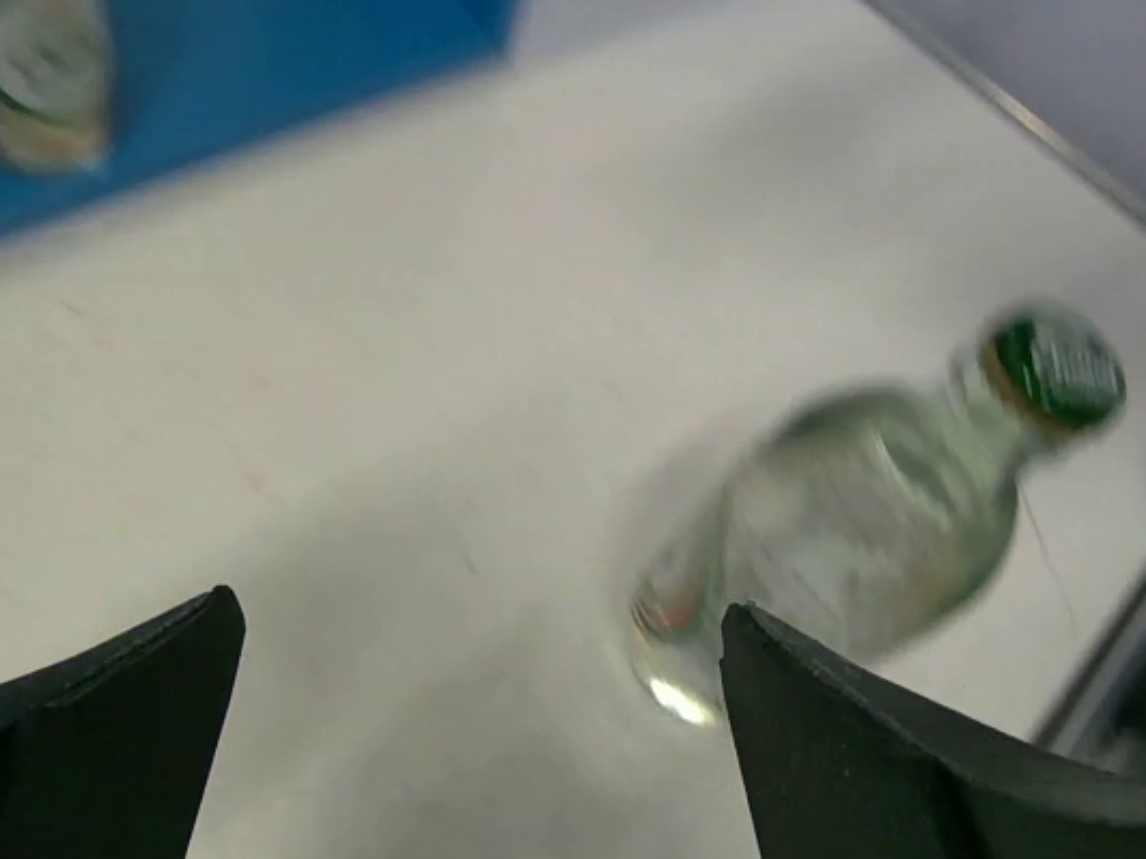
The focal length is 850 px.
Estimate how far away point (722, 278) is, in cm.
39.5
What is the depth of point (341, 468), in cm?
30.3
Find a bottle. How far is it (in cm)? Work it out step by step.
Position in the image: (867, 522)
Edges: (801, 414), (947, 614)
Size in the image = sqrt((947 - 801)^2 + (614 - 414)^2) = 248 px
Real size: about 5.8 cm
Distance = focal length * real size / size in the image = 850 * 5.8 / 248 = 19.9 cm
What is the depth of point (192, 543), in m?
0.278
